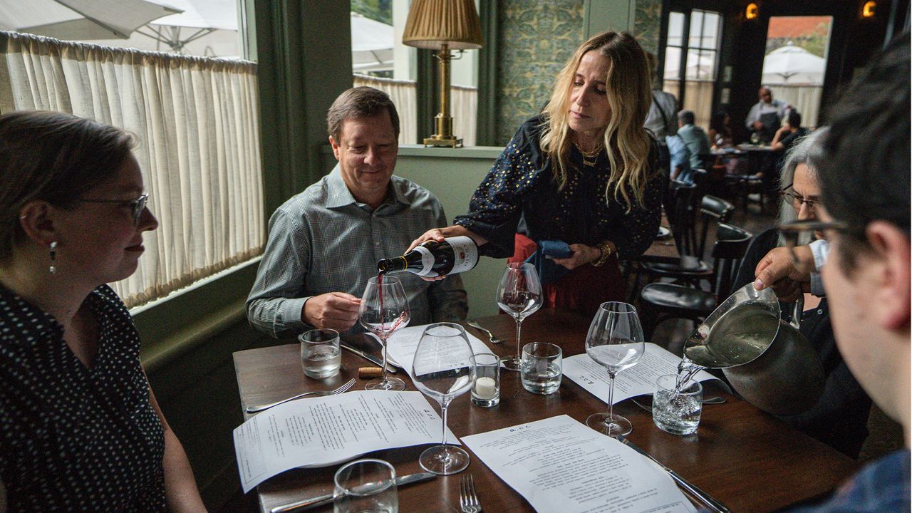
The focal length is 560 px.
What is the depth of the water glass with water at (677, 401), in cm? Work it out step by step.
Opposite edges: (677, 374), (677, 435)
Physical span ≈ 11.7 cm
Span in the image = 435 - 374 = 61 px
Distance = focal length * physical span / span in the image = 560 * 11.7 / 61 = 107.4 cm
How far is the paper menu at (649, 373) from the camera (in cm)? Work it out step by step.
Opposite edges: (562, 361), (718, 380)
Physical span ≈ 36.3 cm
Span in the image = sqrt((718 - 562)^2 + (380 - 361)^2) = 157 px
Distance = focal length * physical span / span in the image = 560 * 36.3 / 157 = 129.5 cm
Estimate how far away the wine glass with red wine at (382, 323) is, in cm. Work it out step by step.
Opposite edges: (384, 275), (384, 390)
Physical span ≈ 25.8 cm
Span in the image = 390 - 275 = 115 px
Distance = focal length * physical span / span in the image = 560 * 25.8 / 115 = 125.6 cm
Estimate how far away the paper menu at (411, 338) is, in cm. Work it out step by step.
Opposite edges: (388, 360), (476, 337)
Physical span ≈ 23.2 cm
Span in the image = sqrt((476 - 388)^2 + (360 - 337)^2) = 91 px
Distance = focal length * physical span / span in the image = 560 * 23.2 / 91 = 142.8 cm
